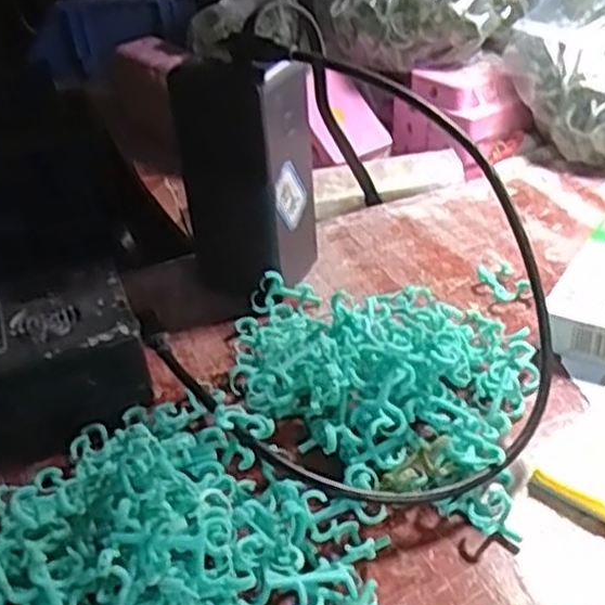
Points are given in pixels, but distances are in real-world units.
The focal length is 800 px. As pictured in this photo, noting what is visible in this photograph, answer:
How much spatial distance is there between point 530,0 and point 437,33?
7.2 cm

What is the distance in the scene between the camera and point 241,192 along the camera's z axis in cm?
40.5

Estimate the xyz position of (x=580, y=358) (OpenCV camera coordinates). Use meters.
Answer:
(0.134, 0.027, 0.380)

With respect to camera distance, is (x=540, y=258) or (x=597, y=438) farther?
(x=540, y=258)

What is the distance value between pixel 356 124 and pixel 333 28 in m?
0.07

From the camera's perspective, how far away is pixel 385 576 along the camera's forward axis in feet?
0.98

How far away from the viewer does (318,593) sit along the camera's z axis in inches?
11.06

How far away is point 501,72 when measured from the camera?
560 millimetres

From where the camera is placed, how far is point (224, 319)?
43.7cm

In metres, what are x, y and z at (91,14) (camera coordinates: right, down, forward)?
(-0.192, -0.263, 0.745)

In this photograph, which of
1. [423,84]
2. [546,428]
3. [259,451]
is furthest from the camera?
[423,84]

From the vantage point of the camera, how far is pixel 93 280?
38.6cm

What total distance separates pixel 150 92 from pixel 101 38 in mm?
108

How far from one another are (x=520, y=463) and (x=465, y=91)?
30.8 centimetres

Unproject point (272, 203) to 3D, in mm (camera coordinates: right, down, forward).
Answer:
(-15, -49, 399)

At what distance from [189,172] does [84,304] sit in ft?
0.29

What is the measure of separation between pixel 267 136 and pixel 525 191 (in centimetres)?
21.2

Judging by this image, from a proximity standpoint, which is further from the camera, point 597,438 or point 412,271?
point 412,271

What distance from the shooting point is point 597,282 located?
1.282ft

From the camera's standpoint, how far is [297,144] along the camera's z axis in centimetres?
40.0

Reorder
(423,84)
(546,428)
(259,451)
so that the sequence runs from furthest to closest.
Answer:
(423,84)
(546,428)
(259,451)

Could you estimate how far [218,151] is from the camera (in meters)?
0.40

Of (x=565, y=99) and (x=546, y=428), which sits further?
(x=565, y=99)
